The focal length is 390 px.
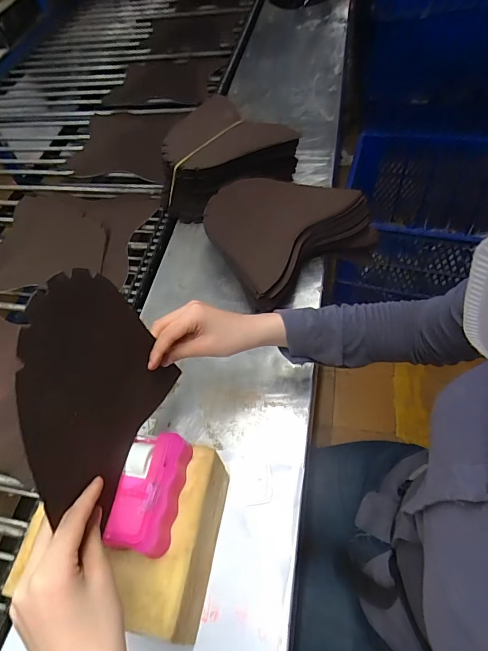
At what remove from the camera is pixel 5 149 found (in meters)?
1.072

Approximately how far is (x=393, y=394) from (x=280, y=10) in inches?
54.25

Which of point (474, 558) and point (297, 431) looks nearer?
point (474, 558)

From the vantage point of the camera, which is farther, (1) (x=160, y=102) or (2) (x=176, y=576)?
(1) (x=160, y=102)

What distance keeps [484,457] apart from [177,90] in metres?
1.324

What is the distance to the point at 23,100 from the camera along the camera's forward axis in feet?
3.982

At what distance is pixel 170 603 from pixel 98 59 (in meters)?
1.610

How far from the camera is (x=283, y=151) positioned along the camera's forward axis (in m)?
0.740

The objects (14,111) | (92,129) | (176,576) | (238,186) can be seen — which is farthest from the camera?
(14,111)

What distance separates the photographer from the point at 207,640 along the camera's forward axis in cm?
41.2

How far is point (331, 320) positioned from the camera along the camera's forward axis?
0.484m

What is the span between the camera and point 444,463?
28.6cm

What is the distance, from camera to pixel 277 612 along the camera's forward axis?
0.423 metres

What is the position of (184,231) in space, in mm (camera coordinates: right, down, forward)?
(-117, -183, 768)

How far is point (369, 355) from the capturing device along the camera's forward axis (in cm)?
50.8

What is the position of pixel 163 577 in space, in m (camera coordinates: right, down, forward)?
(-0.074, 0.232, 0.361)

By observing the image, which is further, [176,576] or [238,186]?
[238,186]

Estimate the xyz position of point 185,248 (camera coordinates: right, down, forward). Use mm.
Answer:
(-110, -143, 735)

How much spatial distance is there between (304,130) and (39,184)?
2.114 feet

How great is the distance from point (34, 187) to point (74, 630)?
3.117 feet

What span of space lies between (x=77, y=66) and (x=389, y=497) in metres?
1.583

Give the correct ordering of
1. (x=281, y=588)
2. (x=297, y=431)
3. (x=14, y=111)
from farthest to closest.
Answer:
1. (x=14, y=111)
2. (x=297, y=431)
3. (x=281, y=588)

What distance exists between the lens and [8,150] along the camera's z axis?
106.5cm
